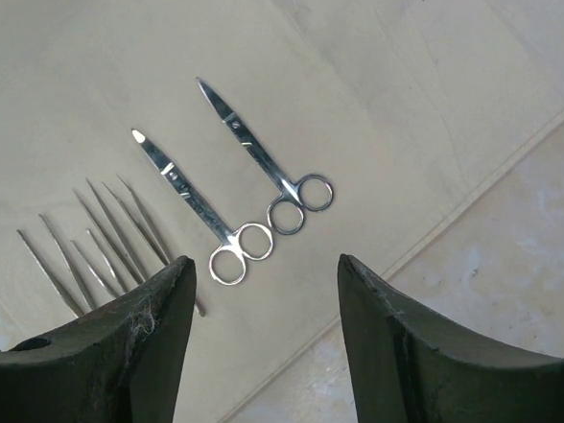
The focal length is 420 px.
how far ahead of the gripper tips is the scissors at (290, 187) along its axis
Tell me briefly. Close to 12.5 centimeters.
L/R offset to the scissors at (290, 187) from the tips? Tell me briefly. My estimate is 1.3 centimeters right.
